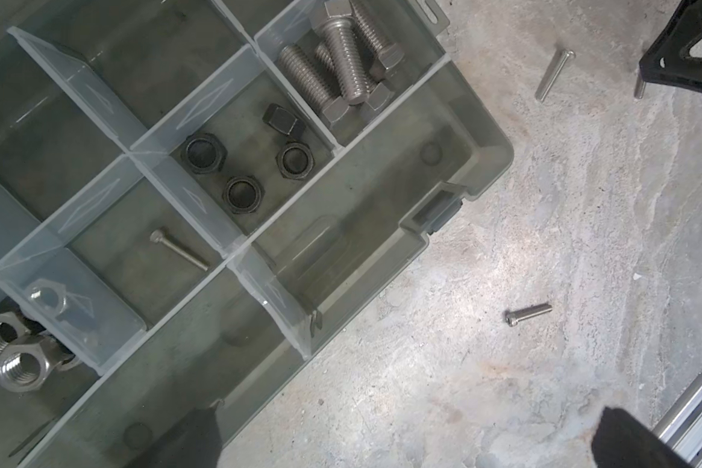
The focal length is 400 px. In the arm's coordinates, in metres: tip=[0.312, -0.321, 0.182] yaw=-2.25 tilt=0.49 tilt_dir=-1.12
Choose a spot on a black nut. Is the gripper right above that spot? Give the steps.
Black nut: pixel (204, 153)
Where the gripper would land: (345, 270)
Error right in the image ≈ -0.082 m
Error up in the image ≈ 0.070 m
Image right, in the arm's axes = (cos(yaw), sin(yaw)) = (cos(-2.25), sin(-2.25)) = (-0.628, -0.778)
Image up, in the arm's axes = (-sin(yaw), cos(yaw)) = (0.778, -0.628)
Move = error right · image right + error up · image up = -0.082 · (-0.628, -0.778) + 0.070 · (0.778, -0.628) = (0.106, 0.020) m
New position = tip + move = (0.312, -0.321) + (0.106, 0.020) = (0.418, -0.301) m
Length of the move = √(0.106² + 0.020²) = 0.108 m
Lined up (within 0.02 m)? 0.108 ≥ 0.02, so no
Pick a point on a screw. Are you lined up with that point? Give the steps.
Screw: pixel (159, 238)
Where the gripper would land: (345, 270)
Error right in the image ≈ -0.107 m
Error up in the image ≈ 0.023 m
Image right, in the arm's axes = (cos(yaw), sin(yaw)) = (cos(-2.25), sin(-2.25)) = (-0.628, -0.778)
Image up, in the arm's axes = (-sin(yaw), cos(yaw)) = (0.778, -0.628)
Move = error right · image right + error up · image up = -0.107 · (-0.628, -0.778) + 0.023 · (0.778, -0.628) = (0.085, 0.069) m
New position = tip + move = (0.312, -0.321) + (0.085, 0.069) = (0.397, -0.252) m
Length of the move = √(0.085² + 0.069²) = 0.109 m
Lined up (within 0.02 m)? 0.109 ≥ 0.02, so no
